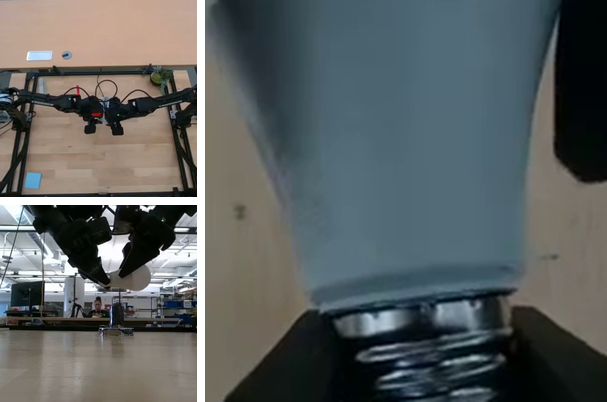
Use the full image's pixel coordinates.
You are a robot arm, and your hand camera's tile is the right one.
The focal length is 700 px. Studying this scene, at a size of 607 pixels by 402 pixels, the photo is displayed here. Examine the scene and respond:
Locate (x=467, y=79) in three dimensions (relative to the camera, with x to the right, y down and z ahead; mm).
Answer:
(8, -15, 90)

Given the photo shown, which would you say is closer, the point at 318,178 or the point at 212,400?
the point at 318,178

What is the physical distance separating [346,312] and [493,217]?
2.3 centimetres

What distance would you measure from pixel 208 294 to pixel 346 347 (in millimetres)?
134

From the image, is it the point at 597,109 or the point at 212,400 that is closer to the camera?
the point at 597,109

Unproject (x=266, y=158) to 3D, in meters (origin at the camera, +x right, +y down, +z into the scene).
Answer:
(-0.020, -0.006, 0.099)

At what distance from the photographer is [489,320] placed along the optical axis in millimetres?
93

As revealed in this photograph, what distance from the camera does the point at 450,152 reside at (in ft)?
0.293

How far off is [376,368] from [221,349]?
0.132 meters

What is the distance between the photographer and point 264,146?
97 millimetres

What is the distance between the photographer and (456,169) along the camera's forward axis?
0.090 m

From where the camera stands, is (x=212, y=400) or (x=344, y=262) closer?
(x=344, y=262)

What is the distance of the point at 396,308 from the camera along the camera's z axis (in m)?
0.091

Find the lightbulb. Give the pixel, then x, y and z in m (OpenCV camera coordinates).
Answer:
[383,107], at (-0.003, -0.012, 0.088)

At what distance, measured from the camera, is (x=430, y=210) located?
89mm

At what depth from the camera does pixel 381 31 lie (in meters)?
0.087

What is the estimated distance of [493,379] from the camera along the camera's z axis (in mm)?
92
